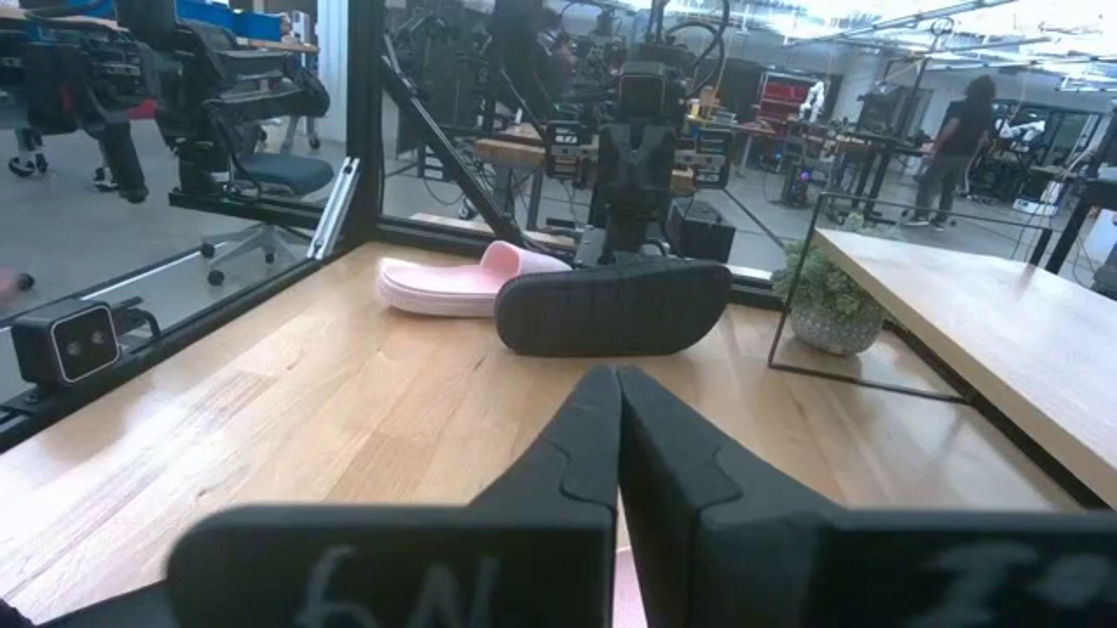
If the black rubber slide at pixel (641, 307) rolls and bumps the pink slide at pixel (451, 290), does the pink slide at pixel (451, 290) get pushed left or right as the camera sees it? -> Left.
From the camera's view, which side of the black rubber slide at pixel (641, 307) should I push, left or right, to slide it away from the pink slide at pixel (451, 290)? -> Left.
